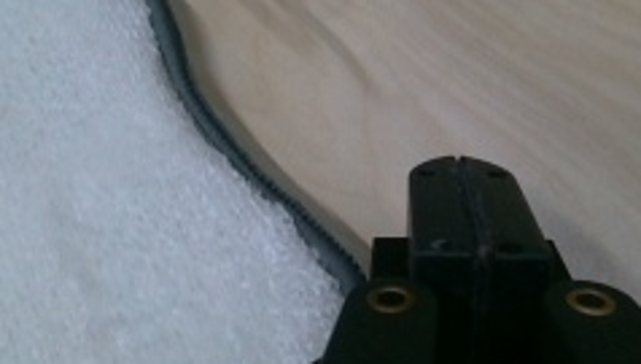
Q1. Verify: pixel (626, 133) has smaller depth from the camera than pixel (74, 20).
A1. Yes

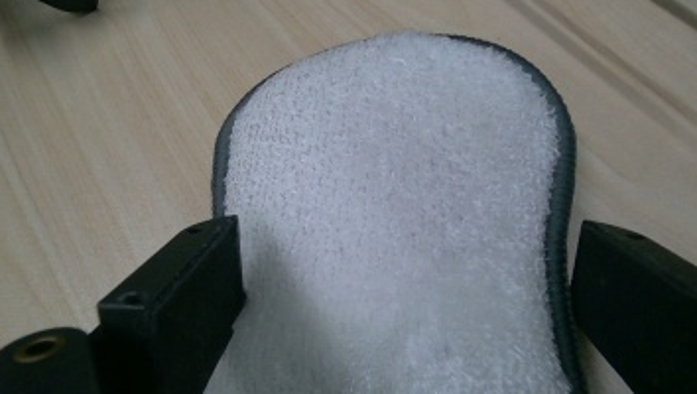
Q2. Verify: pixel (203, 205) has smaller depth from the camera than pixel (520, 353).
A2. No

